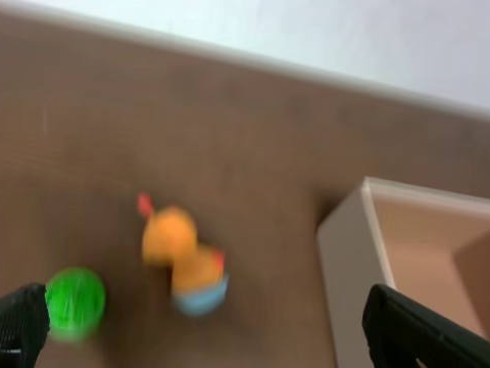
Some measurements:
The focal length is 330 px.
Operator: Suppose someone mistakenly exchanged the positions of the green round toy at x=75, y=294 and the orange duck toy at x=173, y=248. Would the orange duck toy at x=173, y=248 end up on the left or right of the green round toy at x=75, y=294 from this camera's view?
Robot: left
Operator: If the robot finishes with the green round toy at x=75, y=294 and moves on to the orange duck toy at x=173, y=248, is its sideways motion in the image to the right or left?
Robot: right
